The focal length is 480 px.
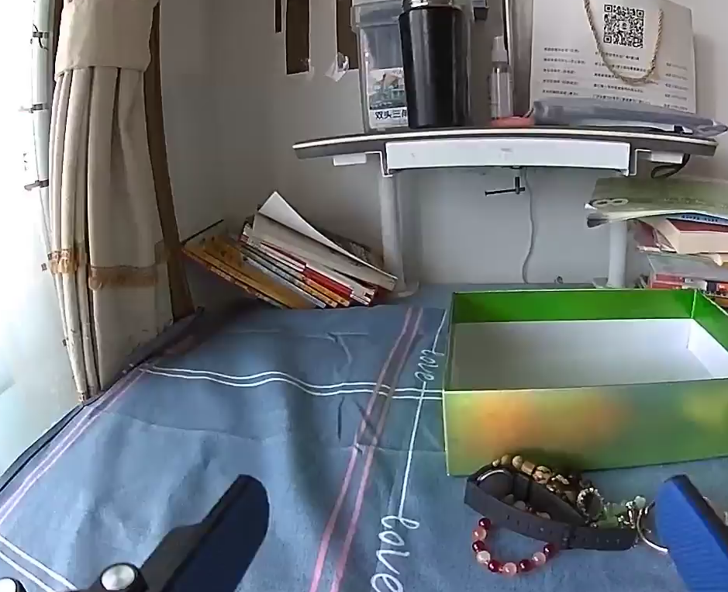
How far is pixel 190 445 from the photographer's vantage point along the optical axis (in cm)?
40.7

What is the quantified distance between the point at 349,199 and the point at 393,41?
0.990 ft

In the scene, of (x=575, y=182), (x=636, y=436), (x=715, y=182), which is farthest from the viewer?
(x=575, y=182)

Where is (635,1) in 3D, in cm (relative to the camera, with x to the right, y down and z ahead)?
(32.9, -40.6, 46.9)

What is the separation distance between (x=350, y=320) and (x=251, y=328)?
0.146 meters

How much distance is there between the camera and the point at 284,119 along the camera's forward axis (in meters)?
0.774

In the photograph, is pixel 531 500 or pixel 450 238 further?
pixel 450 238

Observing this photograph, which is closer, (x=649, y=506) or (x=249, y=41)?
(x=649, y=506)

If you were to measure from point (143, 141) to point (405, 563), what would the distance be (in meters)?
0.565

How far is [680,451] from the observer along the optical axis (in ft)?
0.921

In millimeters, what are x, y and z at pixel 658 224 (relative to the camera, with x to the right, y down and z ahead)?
(355, -97, 501)

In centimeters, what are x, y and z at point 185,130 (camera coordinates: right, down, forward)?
(-29.7, -26.7, 70.5)

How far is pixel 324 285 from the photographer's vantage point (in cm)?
67.6

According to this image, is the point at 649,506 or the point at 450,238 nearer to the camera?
the point at 649,506

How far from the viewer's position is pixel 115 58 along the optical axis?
47.0cm

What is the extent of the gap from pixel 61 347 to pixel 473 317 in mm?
498

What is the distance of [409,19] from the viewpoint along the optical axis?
46.0 cm

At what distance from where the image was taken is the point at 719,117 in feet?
1.937

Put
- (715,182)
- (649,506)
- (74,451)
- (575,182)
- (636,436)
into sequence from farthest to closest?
(575,182), (715,182), (74,451), (636,436), (649,506)

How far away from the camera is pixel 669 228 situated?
0.466 metres

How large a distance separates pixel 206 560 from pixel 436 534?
0.233 m

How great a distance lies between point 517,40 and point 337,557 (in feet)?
2.334

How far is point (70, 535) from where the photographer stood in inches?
11.59
